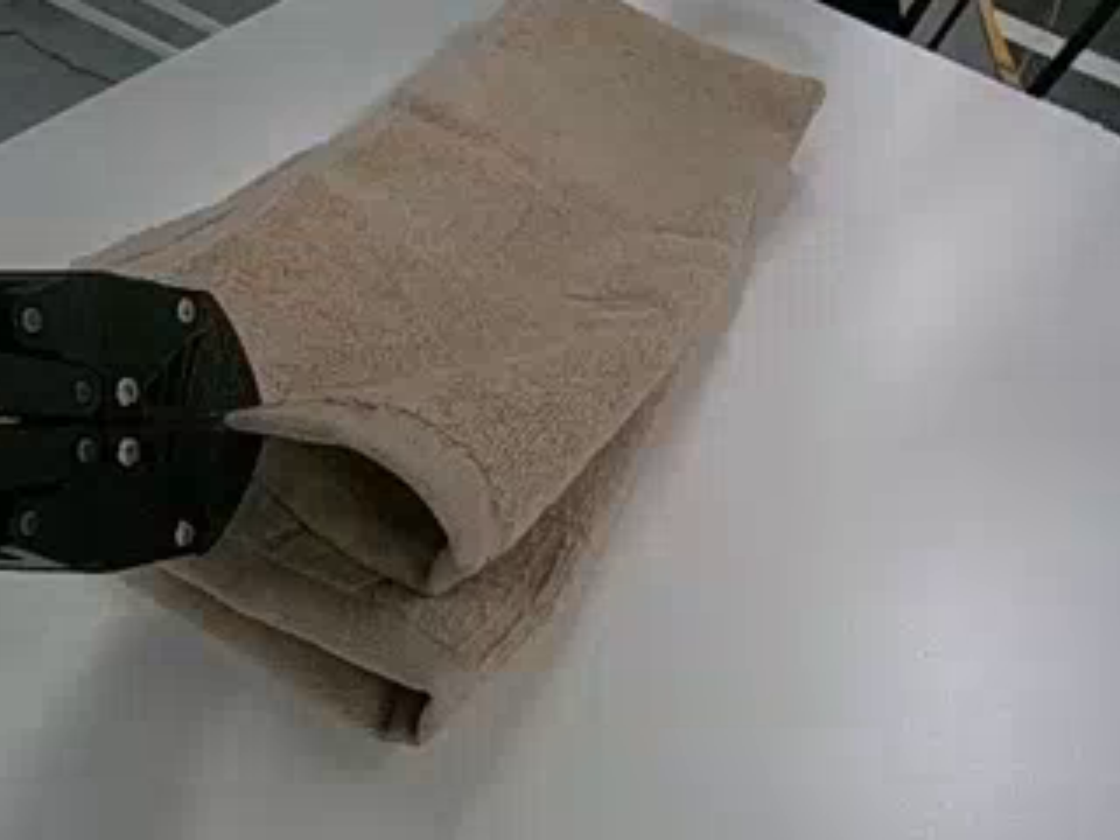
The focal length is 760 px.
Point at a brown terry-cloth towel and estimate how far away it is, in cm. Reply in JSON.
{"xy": [474, 271], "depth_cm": 28.2}
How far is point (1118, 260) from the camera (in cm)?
47.4
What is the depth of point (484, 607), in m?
0.197
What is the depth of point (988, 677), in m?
0.238
